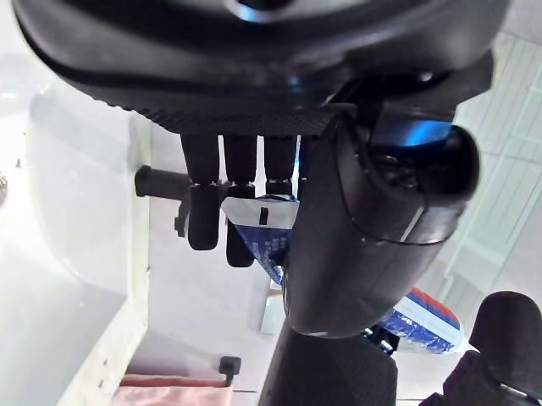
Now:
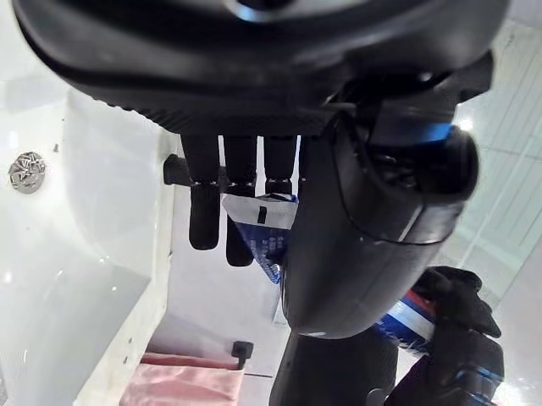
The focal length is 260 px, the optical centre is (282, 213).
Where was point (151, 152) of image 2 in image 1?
[121, 164]
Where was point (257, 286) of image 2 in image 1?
[244, 299]
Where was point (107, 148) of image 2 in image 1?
[73, 161]
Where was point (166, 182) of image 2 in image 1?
[138, 194]
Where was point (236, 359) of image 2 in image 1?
[224, 376]
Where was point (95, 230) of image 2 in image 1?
[64, 247]
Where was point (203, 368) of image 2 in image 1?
[189, 387]
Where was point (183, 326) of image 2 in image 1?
[166, 344]
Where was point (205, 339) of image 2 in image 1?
[190, 356]
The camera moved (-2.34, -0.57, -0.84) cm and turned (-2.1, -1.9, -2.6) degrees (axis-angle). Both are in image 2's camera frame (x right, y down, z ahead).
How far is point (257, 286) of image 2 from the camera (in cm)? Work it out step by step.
In image 1: (244, 299)
Lens distortion: small
With the camera's turn undone = (244, 299) rotated by (2.1, 1.9, 2.6) degrees = (250, 287)
Parallax in x = 250 - 257 = -7 px, too small to triangulate
Estimated depth ≈ 66.9 cm
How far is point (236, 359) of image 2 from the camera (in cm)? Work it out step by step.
In image 1: (224, 376)
Lens distortion: small
With the camera's turn undone = (224, 376) rotated by (2.1, 1.9, 2.6) degrees = (227, 359)
Parallax in x = 227 - 236 = -9 px, too small to triangulate
Estimated depth ≈ 74.7 cm
